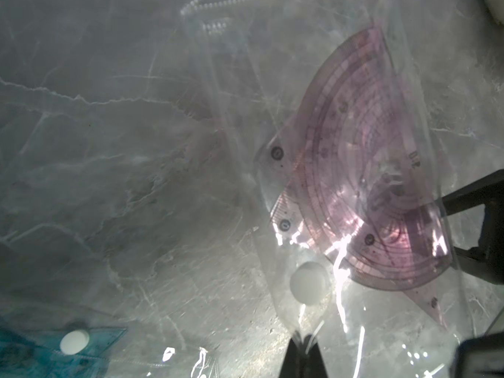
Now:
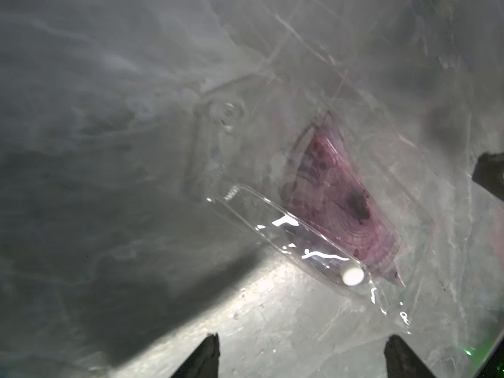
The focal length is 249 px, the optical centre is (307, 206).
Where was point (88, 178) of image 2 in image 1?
[139, 222]
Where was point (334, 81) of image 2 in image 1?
[270, 110]
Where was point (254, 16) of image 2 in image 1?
[203, 97]
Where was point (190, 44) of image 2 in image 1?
[171, 131]
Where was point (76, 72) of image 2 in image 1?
[121, 171]
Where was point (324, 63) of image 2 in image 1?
[259, 102]
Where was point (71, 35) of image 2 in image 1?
[115, 154]
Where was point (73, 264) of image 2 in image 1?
[143, 268]
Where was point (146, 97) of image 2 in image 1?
[156, 170]
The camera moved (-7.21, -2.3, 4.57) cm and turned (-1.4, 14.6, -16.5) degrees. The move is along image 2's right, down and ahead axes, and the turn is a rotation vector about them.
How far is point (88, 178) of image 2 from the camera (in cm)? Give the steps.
In image 1: (139, 222)
Lens distortion: small
Without the rotation = (139, 222) rotated by (1.4, -14.6, 16.5) degrees = (29, 148)
Disparity in x = 29 − 88 = -59 px
Pixels from centre = 29 − 307 = -278 px
Depth = (focal length × move right − pixels from centre × move ahead) ÷ disparity = (249 × (-7.21) − (-278) × 4.57) ÷ (-59) = (-1795.29 − (-1270.46)) ÷ (-59) = -524.83 ÷ (-59) = 8.9 cm
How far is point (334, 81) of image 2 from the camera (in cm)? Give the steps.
In image 1: (270, 110)
Lens distortion: small, but non-square pixels can throw off triangulation
Depth by eye ≈ 14.4 cm
